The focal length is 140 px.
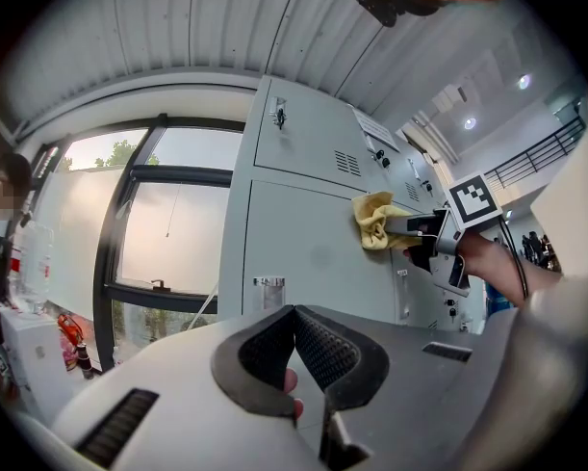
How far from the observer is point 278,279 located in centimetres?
18.7

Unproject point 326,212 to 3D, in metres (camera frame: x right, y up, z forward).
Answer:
(0.056, 0.040, 0.245)

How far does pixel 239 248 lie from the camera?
18.1cm

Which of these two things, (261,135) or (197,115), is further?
(197,115)

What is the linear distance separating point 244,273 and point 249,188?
12.4 centimetres

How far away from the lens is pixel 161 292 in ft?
2.011

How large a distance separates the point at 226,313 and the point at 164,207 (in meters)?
0.984

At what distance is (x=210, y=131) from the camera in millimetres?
1059

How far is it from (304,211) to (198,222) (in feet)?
2.687

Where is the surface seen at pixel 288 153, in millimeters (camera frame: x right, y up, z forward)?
(-10, 156, 255)

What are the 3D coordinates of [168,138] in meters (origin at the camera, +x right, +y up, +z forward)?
(-1.118, 0.878, 0.902)

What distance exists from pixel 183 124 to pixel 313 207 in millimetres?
1620

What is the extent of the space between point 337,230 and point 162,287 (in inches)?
37.88

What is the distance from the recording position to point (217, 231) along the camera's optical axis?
0.818m

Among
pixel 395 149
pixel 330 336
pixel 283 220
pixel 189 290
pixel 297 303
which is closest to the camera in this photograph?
pixel 330 336

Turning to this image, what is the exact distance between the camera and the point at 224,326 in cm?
6.8

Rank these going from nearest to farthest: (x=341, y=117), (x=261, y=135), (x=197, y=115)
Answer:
1. (x=261, y=135)
2. (x=341, y=117)
3. (x=197, y=115)

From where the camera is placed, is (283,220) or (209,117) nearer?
(283,220)

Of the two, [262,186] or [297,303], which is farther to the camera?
[262,186]

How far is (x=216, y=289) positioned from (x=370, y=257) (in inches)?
21.73

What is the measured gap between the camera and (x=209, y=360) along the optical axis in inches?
1.66

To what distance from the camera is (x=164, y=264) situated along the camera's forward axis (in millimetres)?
663

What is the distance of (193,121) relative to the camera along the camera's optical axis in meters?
0.983
